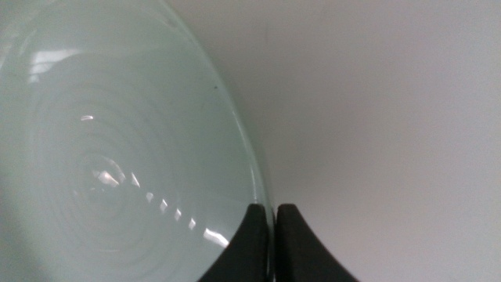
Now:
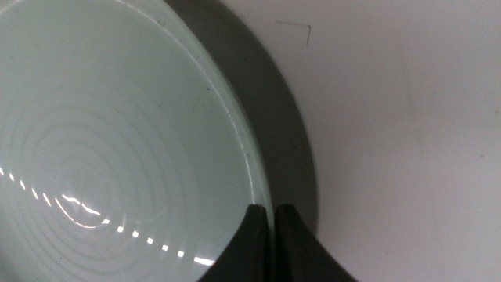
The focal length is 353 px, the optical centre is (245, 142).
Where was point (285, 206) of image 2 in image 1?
on the gripper
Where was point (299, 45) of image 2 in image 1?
out of view
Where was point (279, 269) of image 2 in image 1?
on the gripper
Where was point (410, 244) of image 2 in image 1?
out of view
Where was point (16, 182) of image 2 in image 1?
out of view
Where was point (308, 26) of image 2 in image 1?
out of view
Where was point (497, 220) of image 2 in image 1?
out of view
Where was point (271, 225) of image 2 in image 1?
on the gripper
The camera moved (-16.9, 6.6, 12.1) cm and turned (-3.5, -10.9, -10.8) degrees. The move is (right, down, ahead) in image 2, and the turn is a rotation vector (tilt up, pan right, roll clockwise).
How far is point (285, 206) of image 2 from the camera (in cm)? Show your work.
Match in image 1: it moves with the camera, so can't triangulate
Depth ≈ 11.7 cm
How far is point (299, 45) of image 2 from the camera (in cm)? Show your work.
Match in image 1: out of view, so can't triangulate
Depth ≈ 13.9 cm
